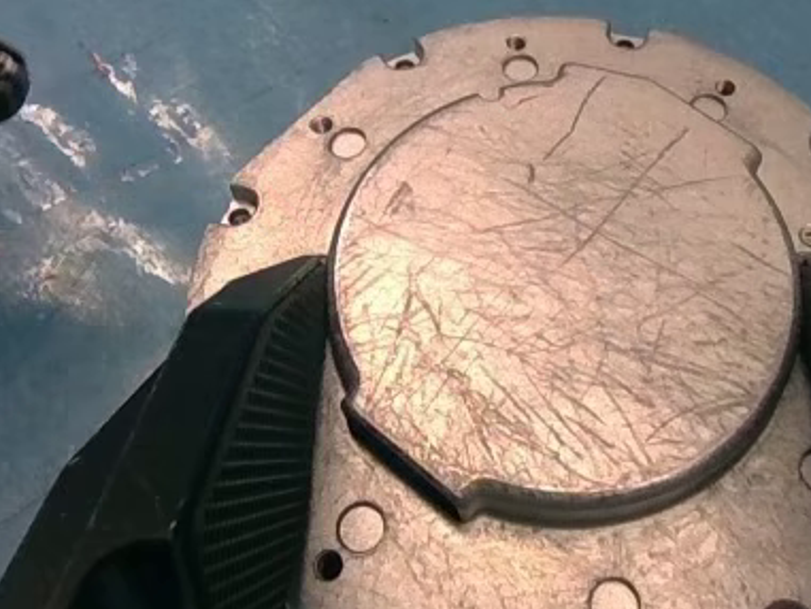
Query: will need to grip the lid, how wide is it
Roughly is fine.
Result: About 5 centimetres, judging by the image.
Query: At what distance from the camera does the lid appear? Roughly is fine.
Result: About 10 centimetres from the camera.
